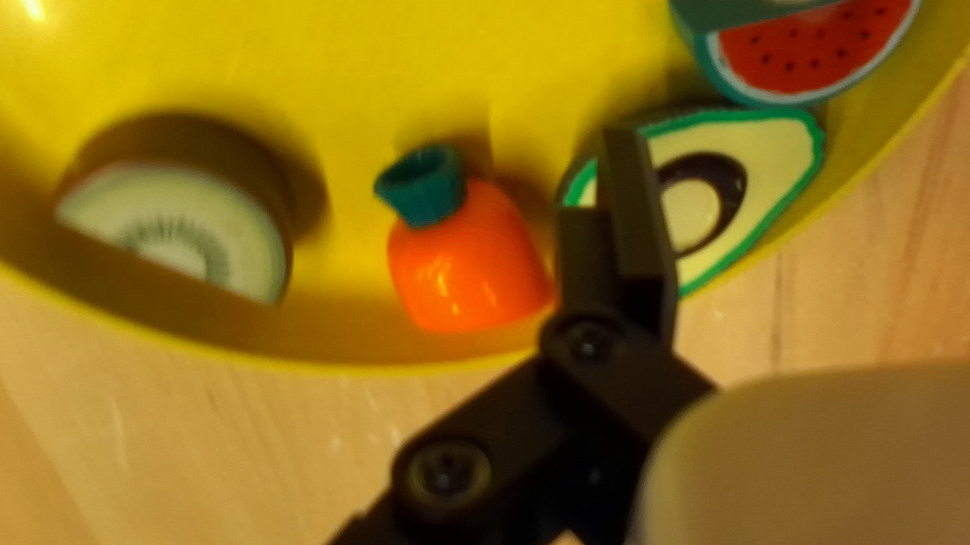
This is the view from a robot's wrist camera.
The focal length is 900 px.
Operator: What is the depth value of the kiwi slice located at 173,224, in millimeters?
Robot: 189
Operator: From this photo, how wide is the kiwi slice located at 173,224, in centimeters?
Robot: 4.5
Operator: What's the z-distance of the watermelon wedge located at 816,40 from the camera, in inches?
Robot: 7.6
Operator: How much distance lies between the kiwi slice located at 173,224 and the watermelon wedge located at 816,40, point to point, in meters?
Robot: 0.142
